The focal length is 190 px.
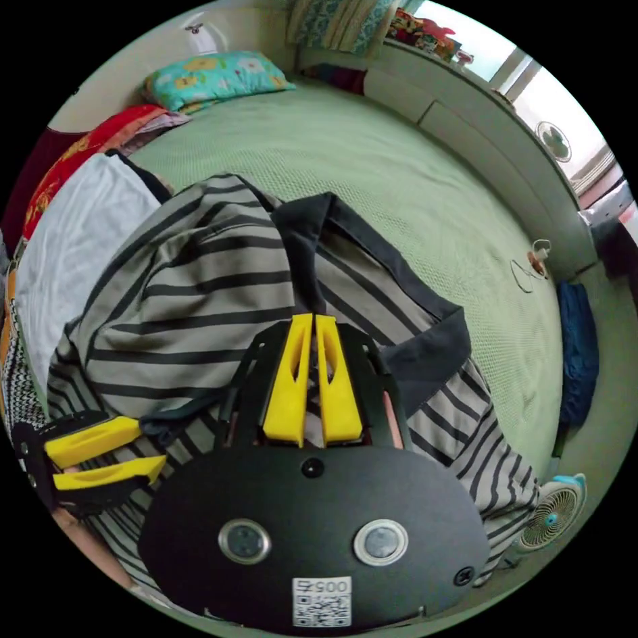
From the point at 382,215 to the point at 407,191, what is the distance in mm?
153

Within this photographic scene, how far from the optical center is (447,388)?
20.7 cm

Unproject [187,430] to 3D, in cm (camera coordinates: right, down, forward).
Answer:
(-13.1, 10.9, 14.0)

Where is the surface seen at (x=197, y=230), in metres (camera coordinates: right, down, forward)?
(-0.128, -0.093, 0.162)

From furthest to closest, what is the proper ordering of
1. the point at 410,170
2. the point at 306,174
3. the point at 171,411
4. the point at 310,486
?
the point at 410,170 → the point at 306,174 → the point at 171,411 → the point at 310,486

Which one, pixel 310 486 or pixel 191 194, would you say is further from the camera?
pixel 191 194

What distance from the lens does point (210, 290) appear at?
16.2cm

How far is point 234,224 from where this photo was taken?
0.165m

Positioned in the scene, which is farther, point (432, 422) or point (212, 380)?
point (432, 422)

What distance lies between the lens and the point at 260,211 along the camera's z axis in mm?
188

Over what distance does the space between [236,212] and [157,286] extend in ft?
0.362

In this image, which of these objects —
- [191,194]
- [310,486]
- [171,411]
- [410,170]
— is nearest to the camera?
[310,486]

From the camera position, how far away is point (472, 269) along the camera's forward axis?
312 mm

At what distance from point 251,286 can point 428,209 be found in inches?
15.89

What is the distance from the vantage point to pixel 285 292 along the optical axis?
18.0cm

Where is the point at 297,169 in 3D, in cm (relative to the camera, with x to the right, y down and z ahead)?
(-3.8, -25.8, 26.7)

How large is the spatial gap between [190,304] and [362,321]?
17.8 centimetres

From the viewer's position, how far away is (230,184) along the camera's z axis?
0.632ft

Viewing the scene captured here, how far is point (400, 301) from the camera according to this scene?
8.50 inches

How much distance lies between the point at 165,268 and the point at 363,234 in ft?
0.741

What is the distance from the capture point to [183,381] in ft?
0.492

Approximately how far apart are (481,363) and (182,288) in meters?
0.424

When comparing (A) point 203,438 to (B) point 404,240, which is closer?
(A) point 203,438
